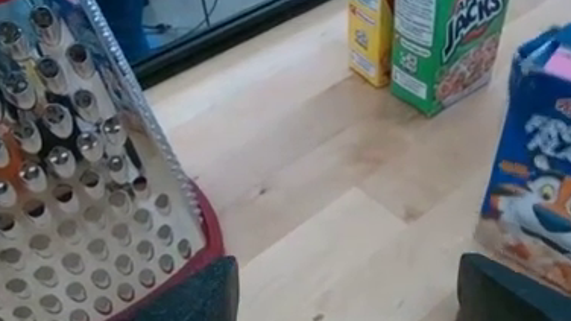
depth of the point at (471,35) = 33.9 centimeters.
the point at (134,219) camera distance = 24.6 centimeters.
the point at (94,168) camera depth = 21.7 centimeters.
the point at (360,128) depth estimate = 36.6 centimeters.
